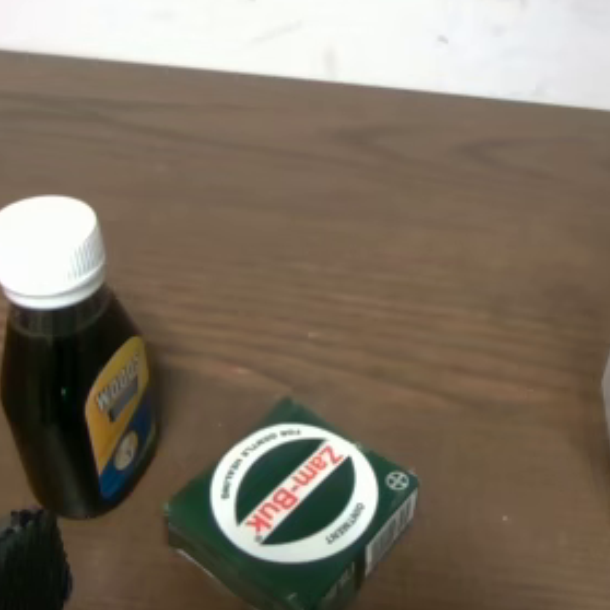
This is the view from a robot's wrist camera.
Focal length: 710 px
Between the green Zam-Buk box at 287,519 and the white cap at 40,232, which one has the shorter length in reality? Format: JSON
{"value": "white cap"}
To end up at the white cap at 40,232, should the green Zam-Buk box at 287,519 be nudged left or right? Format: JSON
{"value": "left"}
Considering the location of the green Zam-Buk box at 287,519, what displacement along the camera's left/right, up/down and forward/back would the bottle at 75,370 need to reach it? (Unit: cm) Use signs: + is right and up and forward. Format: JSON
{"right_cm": 6.2, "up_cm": -5.0, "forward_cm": 1.5}
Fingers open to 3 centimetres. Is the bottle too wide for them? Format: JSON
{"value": true}
